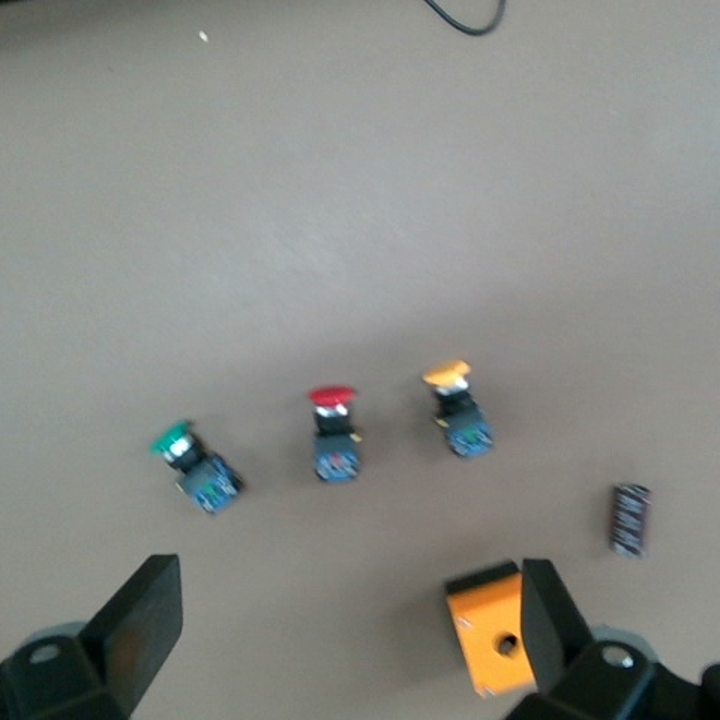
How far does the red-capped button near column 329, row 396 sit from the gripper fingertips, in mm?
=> 336 millimetres
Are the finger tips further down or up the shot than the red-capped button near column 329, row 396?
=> Down
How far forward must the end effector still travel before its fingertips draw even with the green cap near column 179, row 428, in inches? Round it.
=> 13 inches
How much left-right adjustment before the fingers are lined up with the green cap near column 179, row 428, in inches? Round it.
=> Left 7 inches
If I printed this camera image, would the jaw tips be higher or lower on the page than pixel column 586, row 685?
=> Higher
